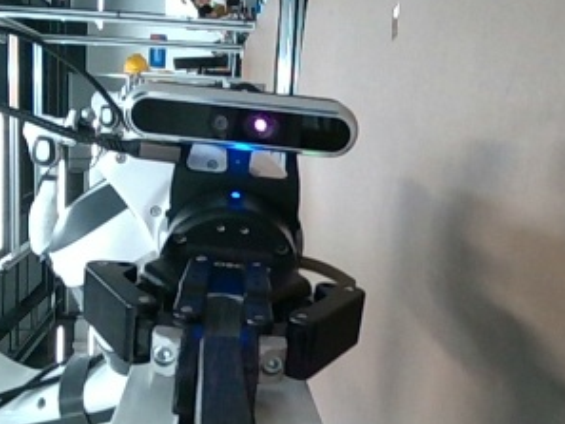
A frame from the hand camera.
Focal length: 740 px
(1) I want to know how far the handle near column 225, row 409 is from the camera.
Solution: The picture puts the handle near column 225, row 409 at a depth of 7.1 in.
(2) Depth comparison between the spot at pixel column 233, row 346 and the spot at pixel column 335, row 303: which is farther?
Solution: From the camera's viewpoint, the farther of the spot at pixel column 233, row 346 and the spot at pixel column 335, row 303 is the spot at pixel column 335, row 303.
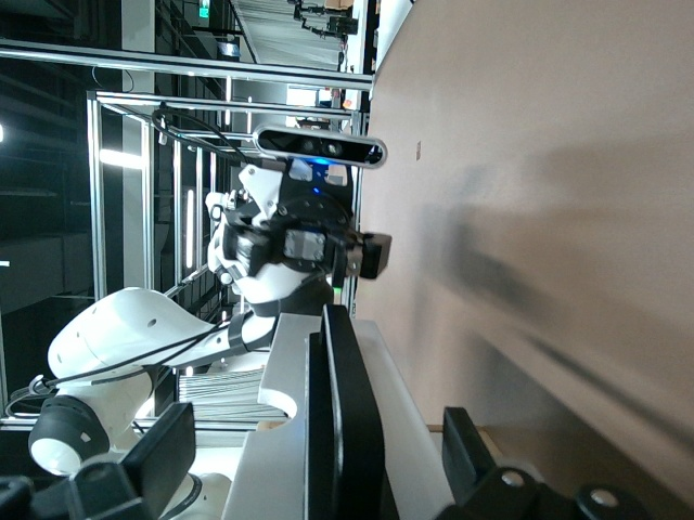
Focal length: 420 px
(3) I want to know how far the handle near column 347, row 432 is from the camera.
Solution: The picture puts the handle near column 347, row 432 at a depth of 5.1 in.
(4) Depth comparison between the spot at pixel column 471, row 195 and the spot at pixel column 193, row 334: which is farther?
Solution: From the camera's viewpoint, the farther of the spot at pixel column 471, row 195 and the spot at pixel column 193, row 334 is the spot at pixel column 193, row 334.
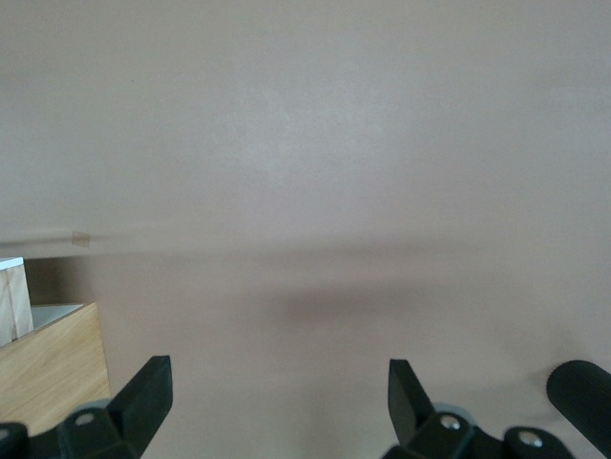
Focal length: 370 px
(5) I want to know how far the cabinet near column 53, row 369 is from the camera.
Solution: The picture puts the cabinet near column 53, row 369 at a depth of 19.4 in.
